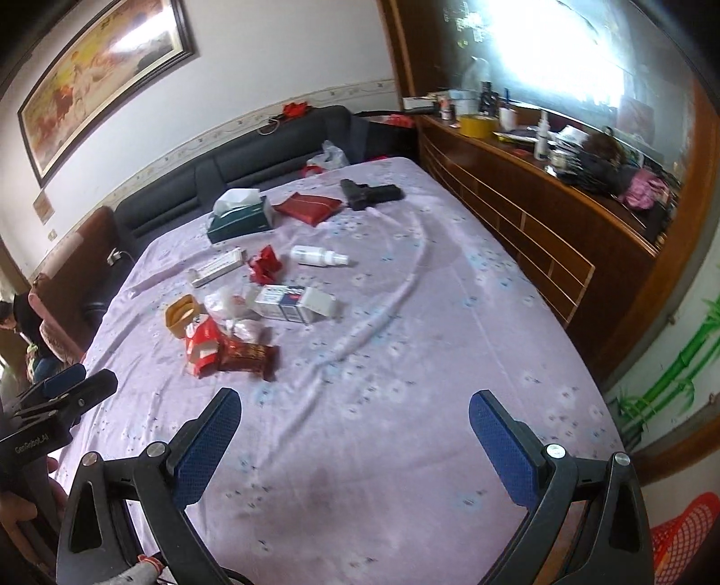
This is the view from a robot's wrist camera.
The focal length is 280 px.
Prompt: Which one is more in the foreground, the surface at (x=498, y=306) or the surface at (x=197, y=134)? Tell me briefly.
Response: The surface at (x=498, y=306), by the look of it.

Prompt: For this image, is the camera closer to the surface at (x=464, y=185) or not, when compared with the surface at (x=467, y=245)? Return a boolean.
Response: False

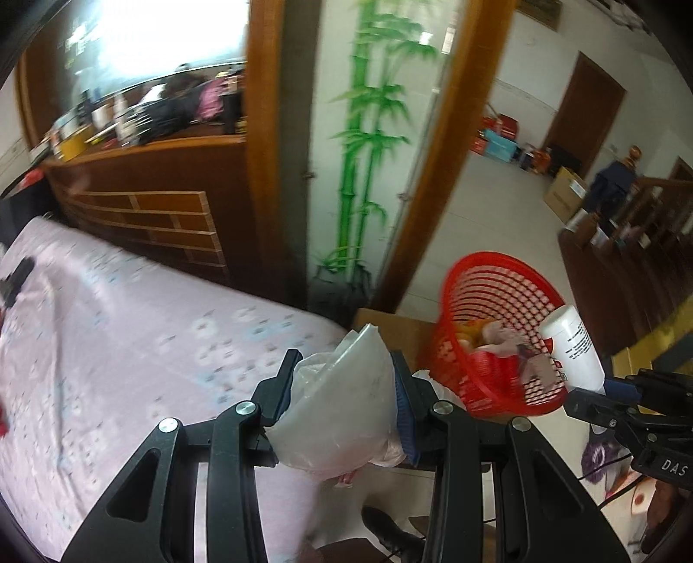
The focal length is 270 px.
Prompt: Which one is more in the foreground, the surface at (x=181, y=349) or the basket at (x=490, y=277)? Tell me briefly.
Response: The surface at (x=181, y=349), by the look of it.

Prompt: For this image, is the camera closer to the surface at (x=395, y=418) or not, when compared with the surface at (x=198, y=205)? Return a boolean.
Response: True

